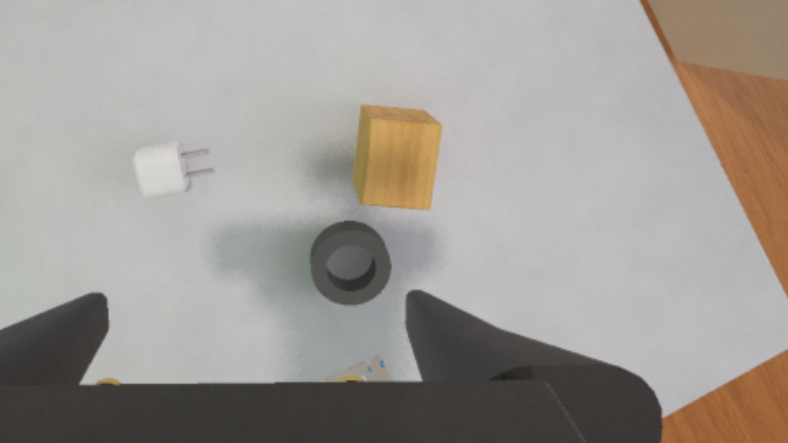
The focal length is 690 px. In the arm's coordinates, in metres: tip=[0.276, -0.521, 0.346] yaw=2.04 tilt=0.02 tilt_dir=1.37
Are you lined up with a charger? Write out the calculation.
Charger: pixel (163, 168)
Where the gripper would land: (277, 107)
Gap right in the image ≈ -0.069 m
Gap up in the image ≈ -0.034 m
Image right, in the arm's axes = (cos(yaw), sin(yaw)) = (cos(2.04), sin(2.04)) = (-0.452, 0.892)
Image up, in the arm's axes = (-sin(yaw), cos(yaw)) = (-0.892, -0.452)
Move = gap right * image right + gap up * image up = -0.069 * (-0.452, 0.892) + (-0.034) * (-0.892, -0.452) = (0.062, -0.046) m
Goal = tip + move = (0.276, -0.521) + (0.062, -0.046) = (0.338, -0.567) m
Length of the move = sqrt(0.062^2 + (-0.046)^2) = 0.077 m
Lined up (within 0.02 m)? 0.077 >= 0.02, so no
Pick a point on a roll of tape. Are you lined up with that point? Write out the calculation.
Roll of tape: pixel (359, 285)
Where the gripper would land: (277, 107)
Gap right in the image ≈ 0.053 m
Gap up in the image ≈ -0.117 m
Image right, in the arm's axes = (cos(yaw), sin(yaw)) = (cos(2.04), sin(2.04)) = (-0.452, 0.892)
Image up, in the arm's axes = (-sin(yaw), cos(yaw)) = (-0.892, -0.452)
Move = gap right * image right + gap up * image up = 0.053 * (-0.452, 0.892) + (-0.117) * (-0.892, -0.452) = (0.080, 0.100) m
Goal = tip + move = (0.276, -0.521) + (0.080, 0.100) = (0.356, -0.421) m
Length of the move = sqrt(0.080^2 + 0.100^2) = 0.128 m
Lined up (within 0.02 m)? 0.128 >= 0.02, so no
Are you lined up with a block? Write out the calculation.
Block: pixel (395, 157)
Where the gripper would land: (277, 107)
Gap right in the image ≈ 0.067 m
Gap up in the image ≈ -0.020 m
Image right, in the arm's axes = (cos(yaw), sin(yaw)) = (cos(2.04), sin(2.04)) = (-0.452, 0.892)
Image up, in the arm's axes = (-sin(yaw), cos(yaw)) = (-0.892, -0.452)
Move = gap right * image right + gap up * image up = 0.067 * (-0.452, 0.892) + (-0.020) * (-0.892, -0.452) = (-0.012, 0.069) m
Goal = tip + move = (0.276, -0.521) + (-0.012, 0.069) = (0.264, -0.452) m
Length of the move = sqrt((-0.012)^2 + 0.069^2) = 0.070 m
Lined up (within 0.02 m)? 0.070 >= 0.02, so no
